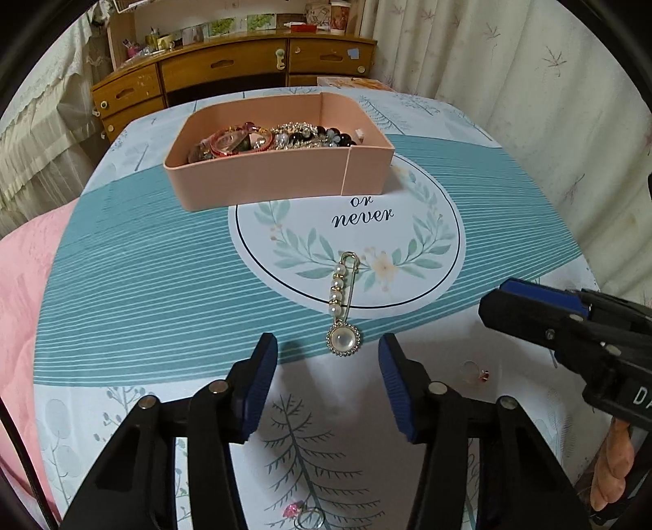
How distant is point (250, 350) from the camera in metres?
0.135

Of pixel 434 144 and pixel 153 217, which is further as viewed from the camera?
pixel 434 144

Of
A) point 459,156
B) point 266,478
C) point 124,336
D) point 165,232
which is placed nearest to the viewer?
point 266,478

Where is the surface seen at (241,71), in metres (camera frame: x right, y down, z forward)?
(-0.312, -0.772, 0.666)

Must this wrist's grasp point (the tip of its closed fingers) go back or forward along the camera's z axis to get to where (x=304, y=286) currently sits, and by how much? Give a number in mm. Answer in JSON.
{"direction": "forward", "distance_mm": 27}

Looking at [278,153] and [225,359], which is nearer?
[225,359]

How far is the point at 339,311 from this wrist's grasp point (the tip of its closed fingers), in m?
0.024

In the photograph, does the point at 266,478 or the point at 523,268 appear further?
the point at 523,268

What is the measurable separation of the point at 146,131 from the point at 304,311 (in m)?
0.373

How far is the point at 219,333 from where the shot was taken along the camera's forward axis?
0.450 feet

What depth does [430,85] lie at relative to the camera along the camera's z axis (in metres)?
0.550

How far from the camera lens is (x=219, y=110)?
211 mm

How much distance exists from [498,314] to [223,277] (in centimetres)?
16.0

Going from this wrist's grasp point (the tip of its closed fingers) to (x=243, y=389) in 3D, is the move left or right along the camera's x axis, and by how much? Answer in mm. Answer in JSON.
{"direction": "left", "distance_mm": 27}

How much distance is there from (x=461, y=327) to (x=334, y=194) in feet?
0.468

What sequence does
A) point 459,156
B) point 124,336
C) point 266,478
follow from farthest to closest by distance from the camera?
point 459,156 > point 124,336 > point 266,478

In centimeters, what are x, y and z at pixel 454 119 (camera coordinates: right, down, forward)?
(24.1, -29.2, 35.3)

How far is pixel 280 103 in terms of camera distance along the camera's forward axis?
224 mm

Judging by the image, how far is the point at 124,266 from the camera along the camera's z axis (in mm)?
152

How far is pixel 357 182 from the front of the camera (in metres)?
0.193

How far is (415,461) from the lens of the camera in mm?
107

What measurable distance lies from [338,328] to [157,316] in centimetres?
11.8

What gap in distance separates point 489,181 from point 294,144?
242mm

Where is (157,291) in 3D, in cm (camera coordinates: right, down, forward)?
(-11.6, 1.0, 14.6)

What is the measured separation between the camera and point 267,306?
14.9cm

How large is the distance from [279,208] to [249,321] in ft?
0.304

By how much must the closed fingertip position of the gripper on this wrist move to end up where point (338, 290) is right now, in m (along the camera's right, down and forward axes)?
(0.009, -0.026, 0.024)
